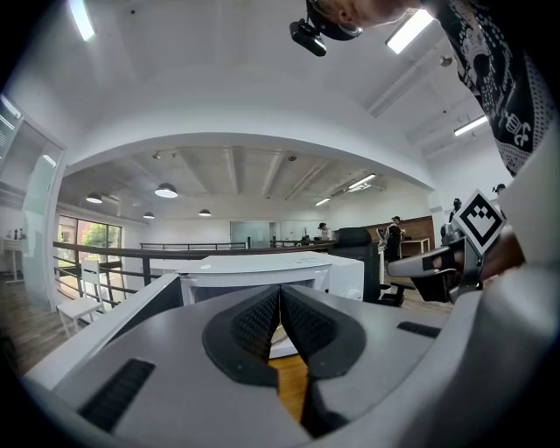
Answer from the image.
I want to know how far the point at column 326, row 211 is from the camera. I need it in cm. about 574.3 cm
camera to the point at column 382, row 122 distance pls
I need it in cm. about 201.0 cm
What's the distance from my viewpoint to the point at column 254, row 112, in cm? about 126.8 cm
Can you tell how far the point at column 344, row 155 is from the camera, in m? about 1.628 m
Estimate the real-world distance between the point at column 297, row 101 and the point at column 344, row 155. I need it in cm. about 100.3 cm
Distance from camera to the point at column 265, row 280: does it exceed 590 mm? no
